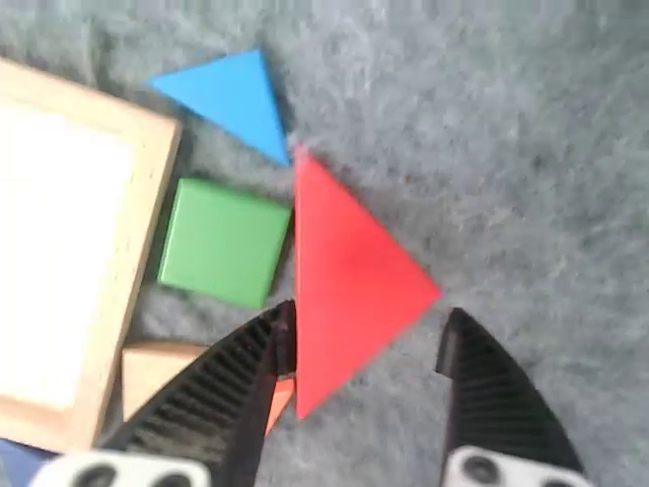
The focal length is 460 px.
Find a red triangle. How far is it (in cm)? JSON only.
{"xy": [350, 269], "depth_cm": 14.9}
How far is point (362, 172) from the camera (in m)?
0.147
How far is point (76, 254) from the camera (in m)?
0.150
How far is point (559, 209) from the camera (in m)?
0.150
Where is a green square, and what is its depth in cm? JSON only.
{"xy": [223, 241], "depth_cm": 14.4}
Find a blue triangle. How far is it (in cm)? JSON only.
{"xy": [229, 95], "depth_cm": 13.2}
